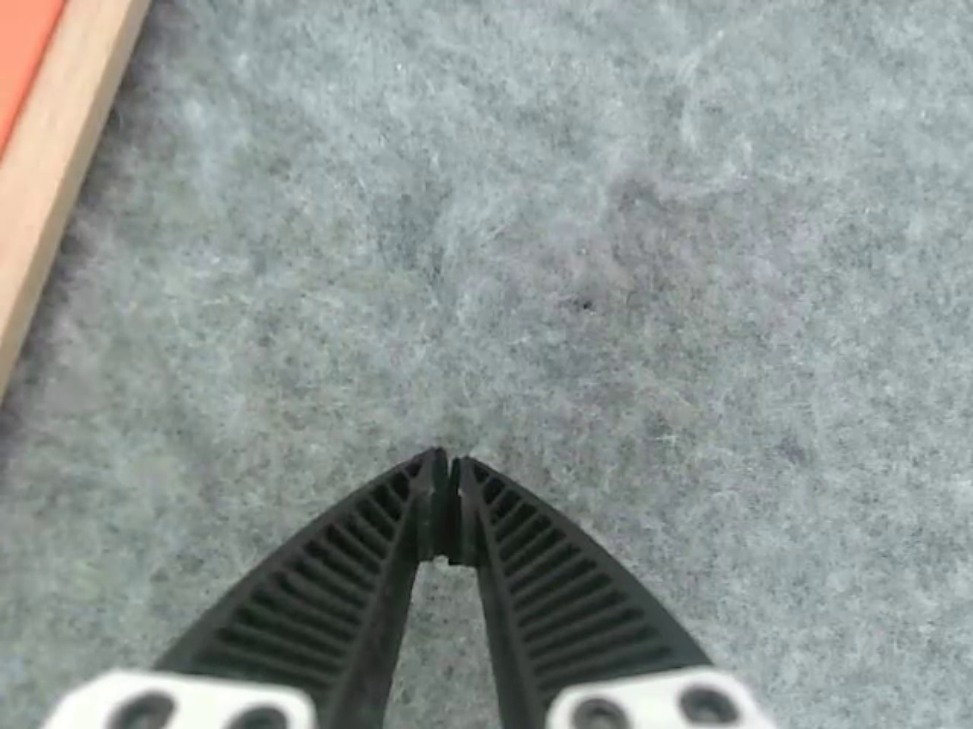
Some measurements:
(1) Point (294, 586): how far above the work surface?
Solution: Approx. 4.3cm.
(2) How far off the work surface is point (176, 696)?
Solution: Approx. 6.1cm.
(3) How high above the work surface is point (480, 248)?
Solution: Approx. 0.0cm.
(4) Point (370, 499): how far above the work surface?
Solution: Approx. 2.5cm.
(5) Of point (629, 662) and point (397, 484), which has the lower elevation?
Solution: Point (397, 484).
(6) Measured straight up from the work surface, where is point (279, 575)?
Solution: Approx. 4.1cm.
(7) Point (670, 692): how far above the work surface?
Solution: Approx. 7.3cm.
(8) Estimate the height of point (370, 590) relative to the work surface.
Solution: Approx. 4.3cm.
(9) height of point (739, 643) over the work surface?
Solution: Approx. 0.0cm.
